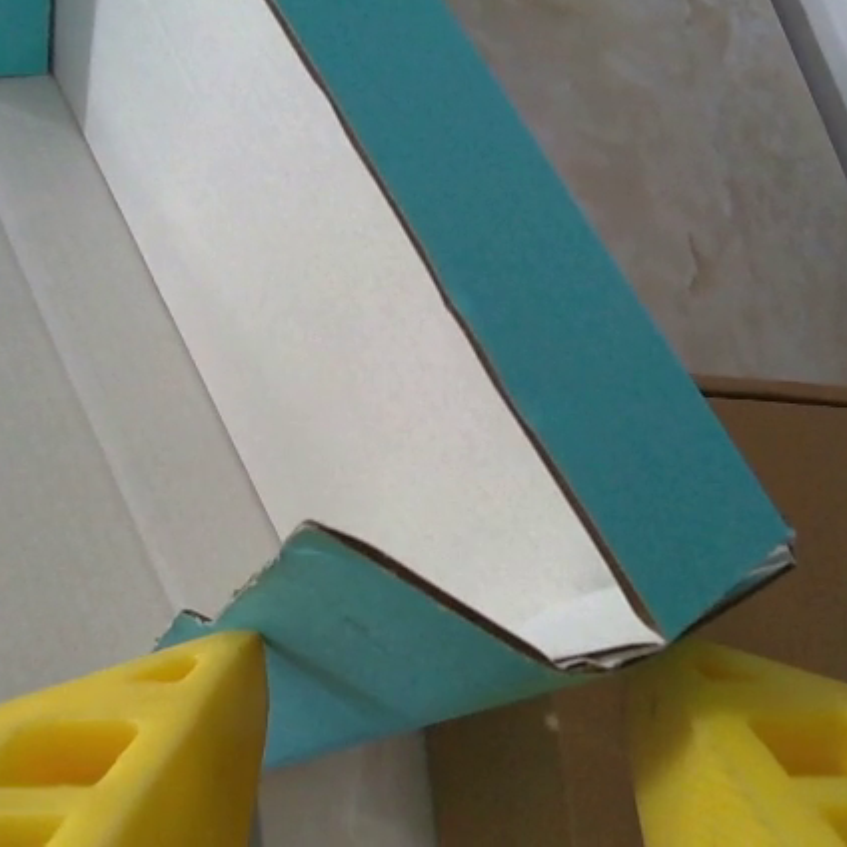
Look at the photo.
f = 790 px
[request] How far sideways must you move the gripper to be aligned with the paper box seen at [78, 248]?
[reply] left by 9.6 centimeters
[request] How far does the TCP still need to travel forward to reach the level of the paper box seen at [78, 248]?
[reply] roughly 13.2 centimeters
[request] In the camera on the hand, the paper box seen at [78, 248] is how much up or down from the gripper center line?
[reply] up by 1.3 centimeters
